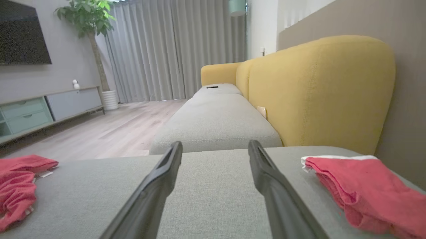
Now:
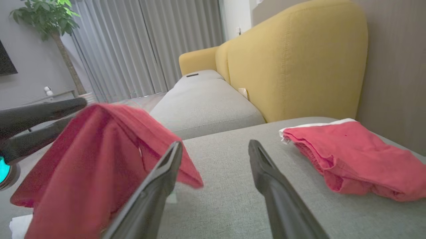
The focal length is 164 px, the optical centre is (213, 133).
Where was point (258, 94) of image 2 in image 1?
[277, 116]
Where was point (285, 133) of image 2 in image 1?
[307, 162]
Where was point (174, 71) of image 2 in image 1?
[194, 80]
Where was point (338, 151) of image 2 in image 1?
[360, 187]
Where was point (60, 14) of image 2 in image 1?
[98, 15]
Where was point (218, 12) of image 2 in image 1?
[244, 30]
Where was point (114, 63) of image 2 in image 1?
[140, 66]
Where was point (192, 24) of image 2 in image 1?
[218, 39]
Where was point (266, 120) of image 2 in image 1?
[283, 143]
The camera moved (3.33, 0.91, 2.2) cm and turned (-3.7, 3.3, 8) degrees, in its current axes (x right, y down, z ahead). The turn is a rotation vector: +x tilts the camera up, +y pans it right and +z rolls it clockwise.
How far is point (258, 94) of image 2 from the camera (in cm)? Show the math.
In image 1: (277, 116)
Lens distortion: small
Without the rotation = (277, 116) rotated by (3.7, -3.3, -8) degrees = (263, 98)
Parallax in x = 263 - 258 = 5 px, too small to triangulate
Depth ≈ 74.4 cm
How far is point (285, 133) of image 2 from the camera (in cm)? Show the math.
In image 1: (307, 162)
Lens distortion: small
Without the rotation = (307, 162) rotated by (3.7, -3.3, -8) degrees = (297, 138)
Parallax in x = 297 - 285 = 12 px
Pixels from centre = 297 - 213 = 84 px
Depth = (focal length × move right - pixels from centre × move ahead) / parallax = (164 × 3.33 - 84 × 2.2) / 12 = (546.12 - 184.8) / 12 = 361.32 / 12 = 30.1 cm
